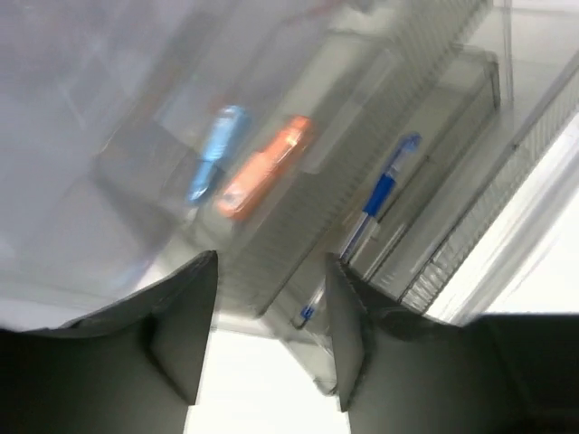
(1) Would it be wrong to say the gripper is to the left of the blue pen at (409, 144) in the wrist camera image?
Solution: No
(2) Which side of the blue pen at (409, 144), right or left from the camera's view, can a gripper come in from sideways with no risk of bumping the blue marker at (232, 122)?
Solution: Right
